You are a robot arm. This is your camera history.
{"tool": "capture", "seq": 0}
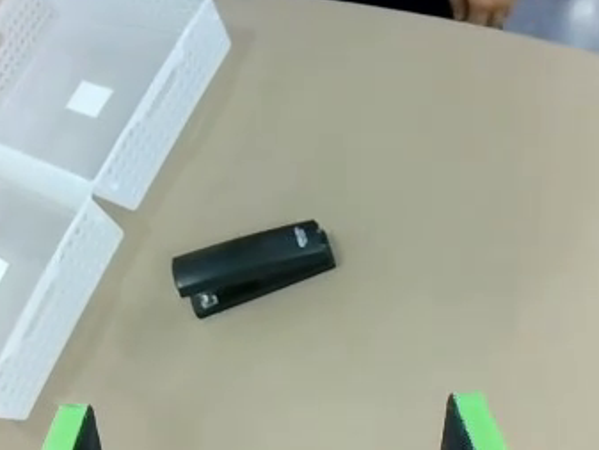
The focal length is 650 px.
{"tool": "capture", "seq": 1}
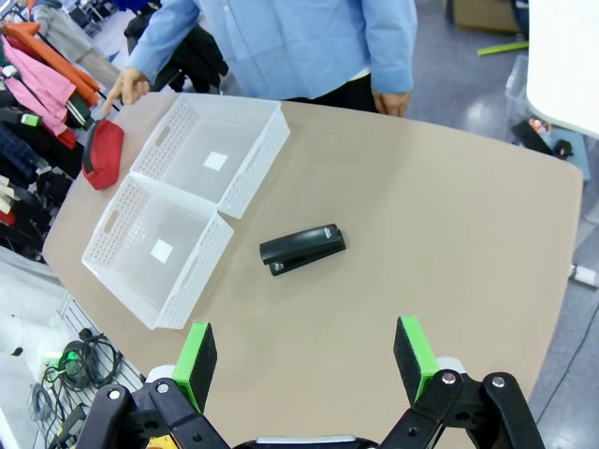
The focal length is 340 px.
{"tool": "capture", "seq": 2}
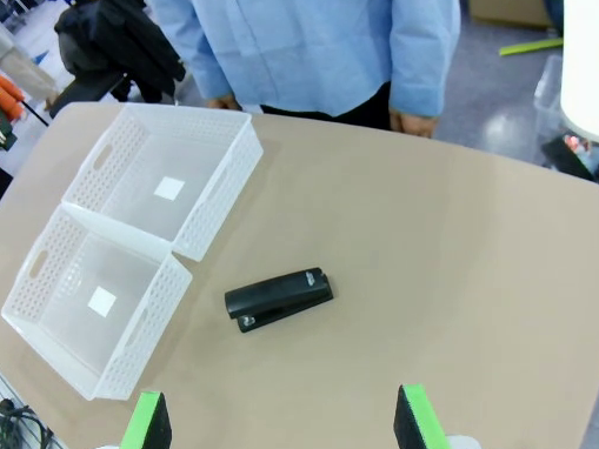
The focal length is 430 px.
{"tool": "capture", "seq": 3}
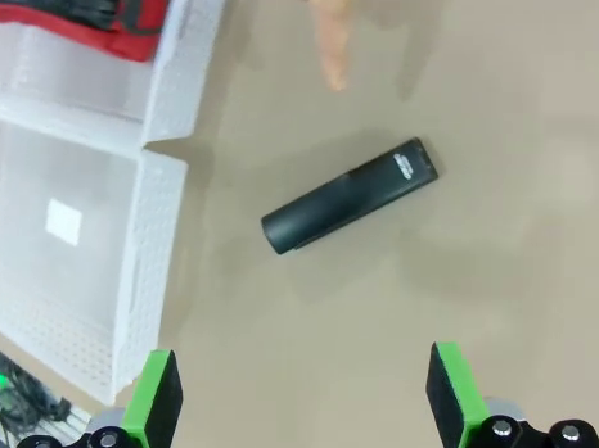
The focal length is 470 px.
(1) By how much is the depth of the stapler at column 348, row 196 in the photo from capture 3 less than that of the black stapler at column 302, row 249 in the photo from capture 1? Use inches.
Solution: 7.0 inches
